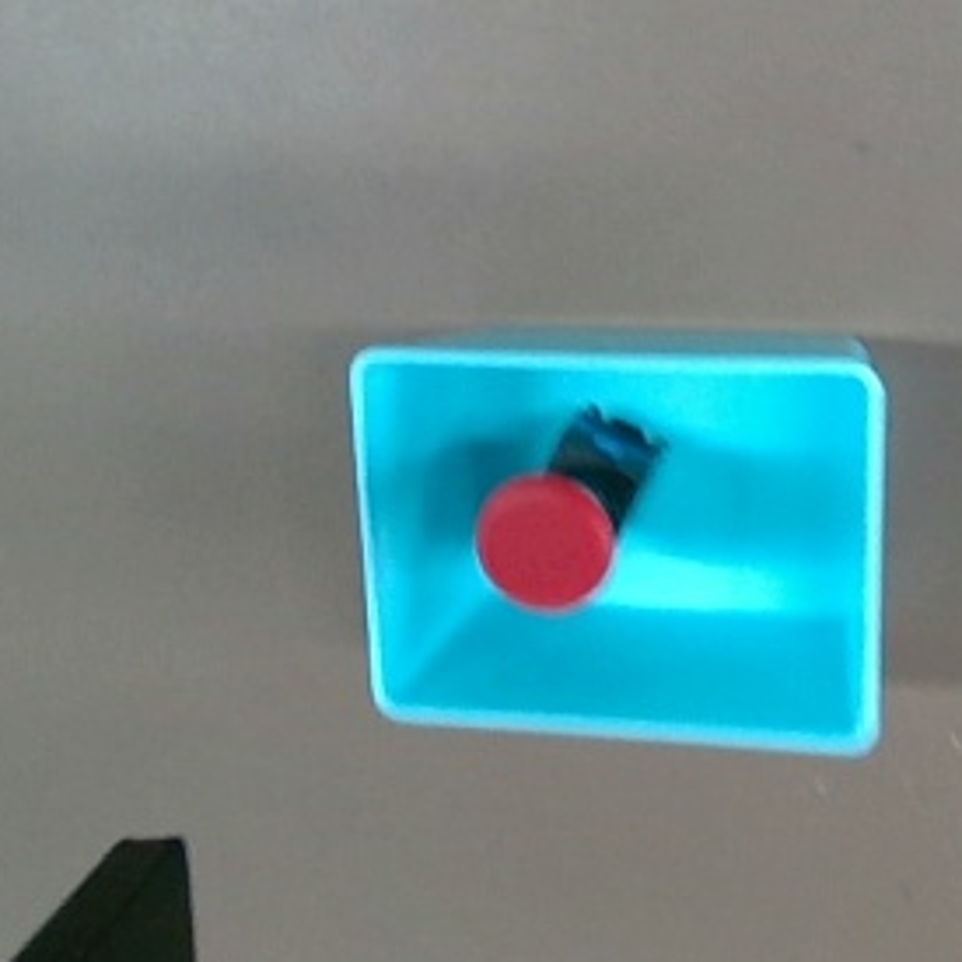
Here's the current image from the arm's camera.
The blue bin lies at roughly 0.43 metres from the camera.
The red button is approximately 0.04 metres in width.
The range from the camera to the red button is 0.36 metres.
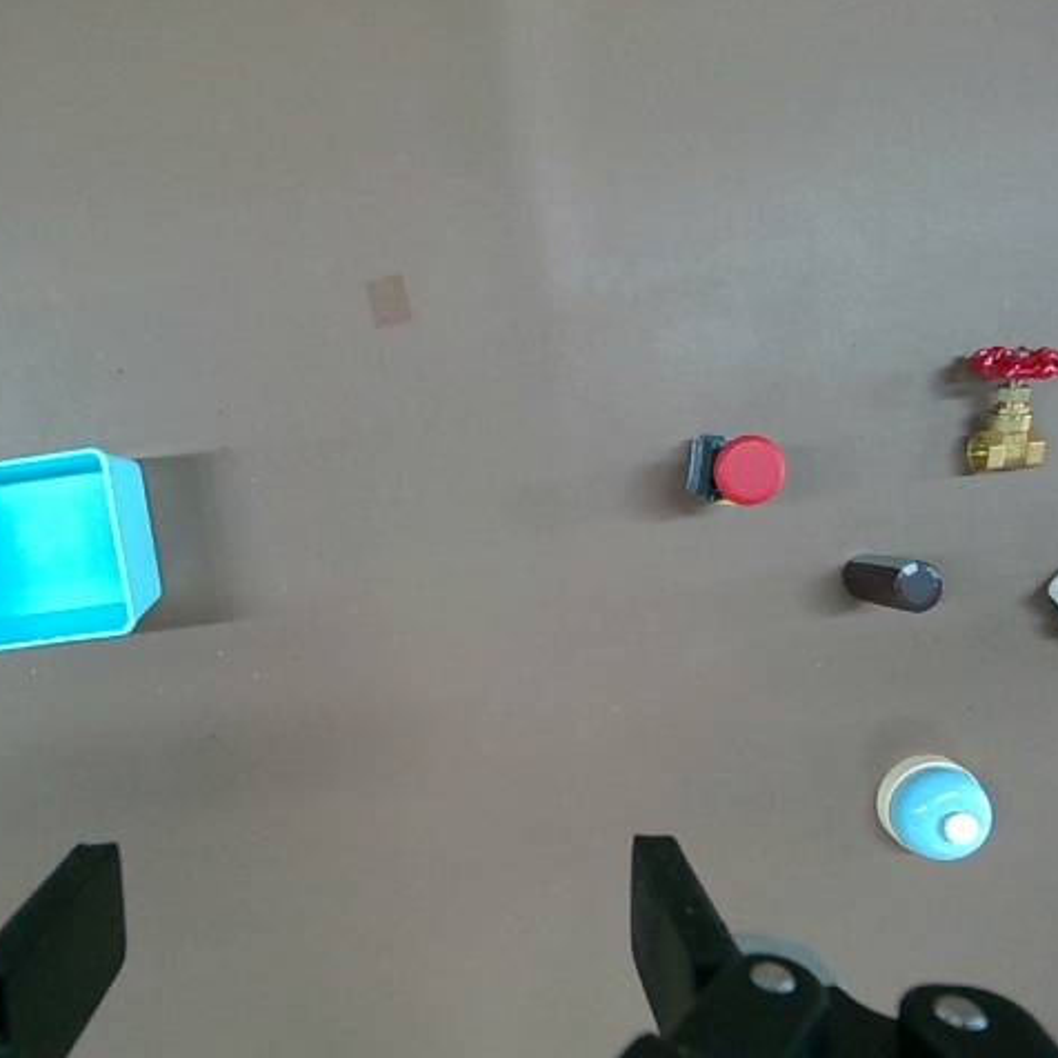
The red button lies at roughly 0.47 metres from the camera.
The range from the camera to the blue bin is 0.56 metres.
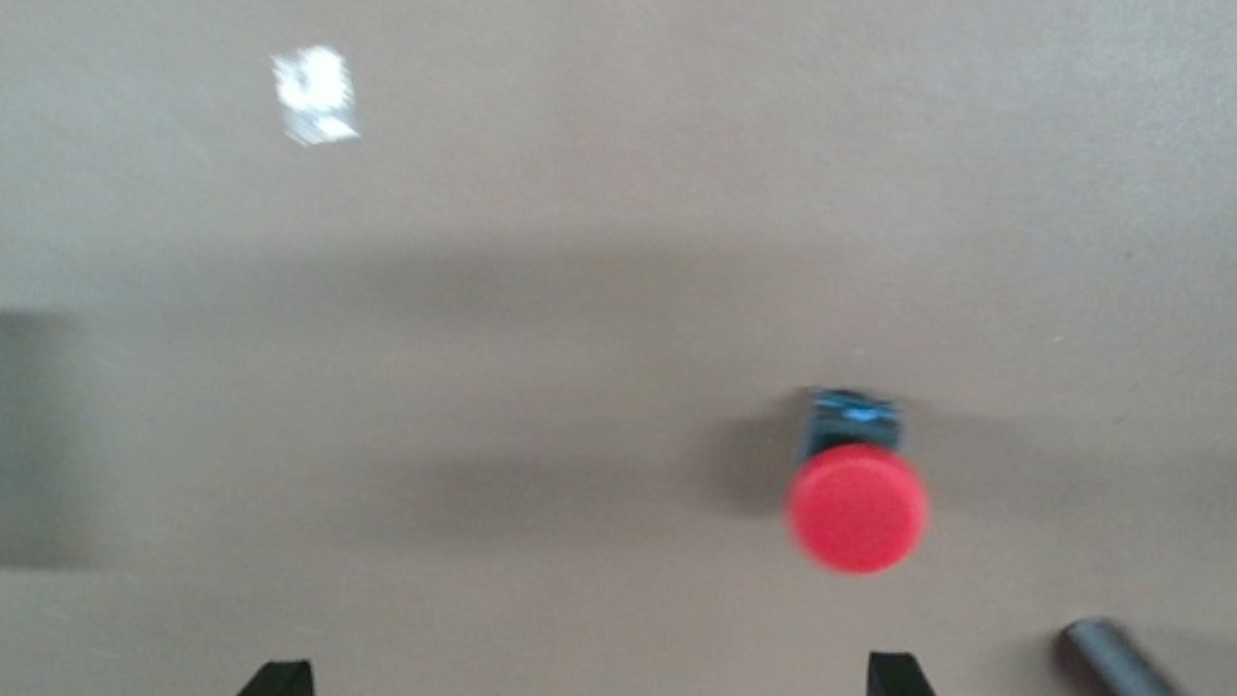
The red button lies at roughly 0.26 metres from the camera.
